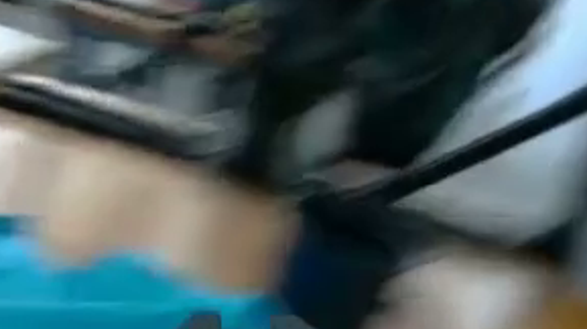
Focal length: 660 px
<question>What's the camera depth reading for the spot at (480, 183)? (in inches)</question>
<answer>33.3 inches</answer>
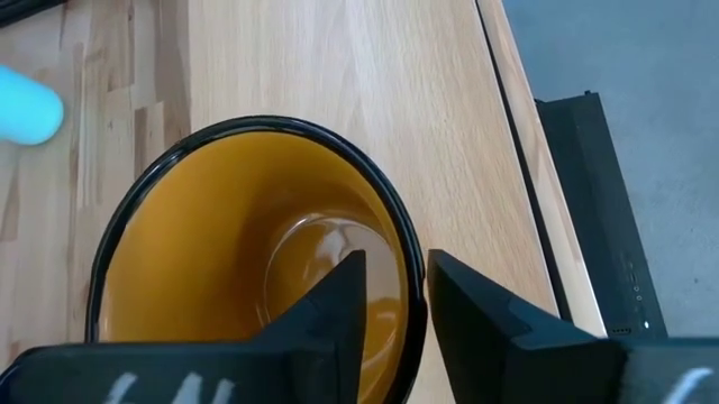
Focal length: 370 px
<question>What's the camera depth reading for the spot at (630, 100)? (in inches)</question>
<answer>40.7 inches</answer>
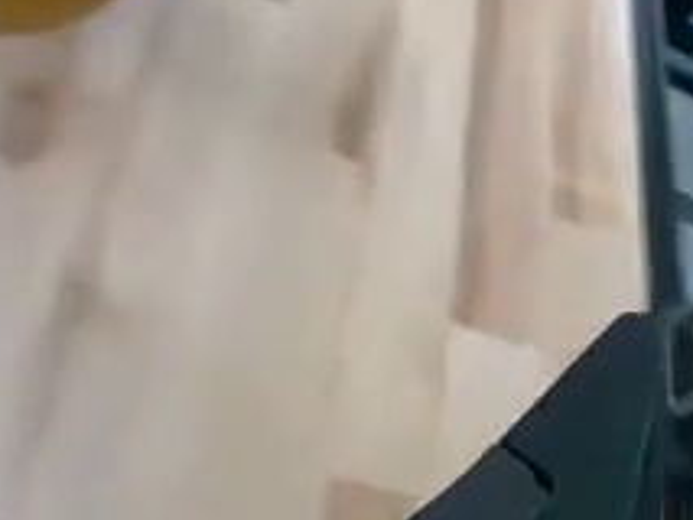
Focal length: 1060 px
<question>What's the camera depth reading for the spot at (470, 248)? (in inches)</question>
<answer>16.6 inches</answer>
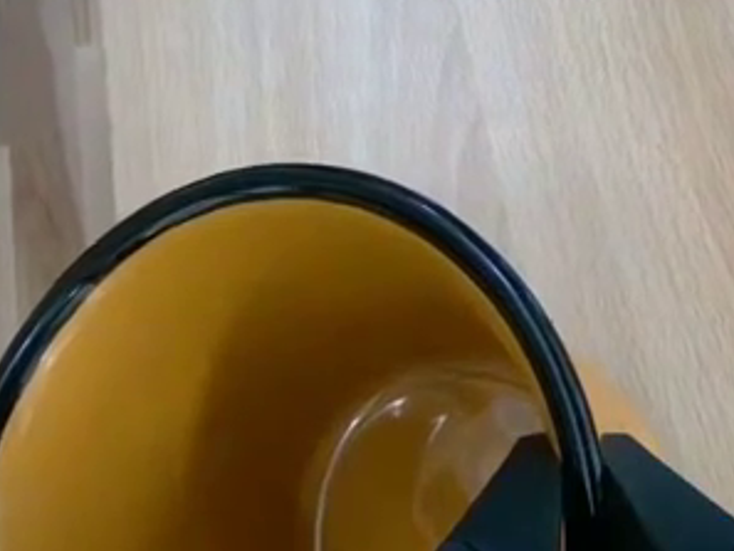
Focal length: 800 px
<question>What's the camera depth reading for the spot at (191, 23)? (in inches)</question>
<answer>11.2 inches</answer>
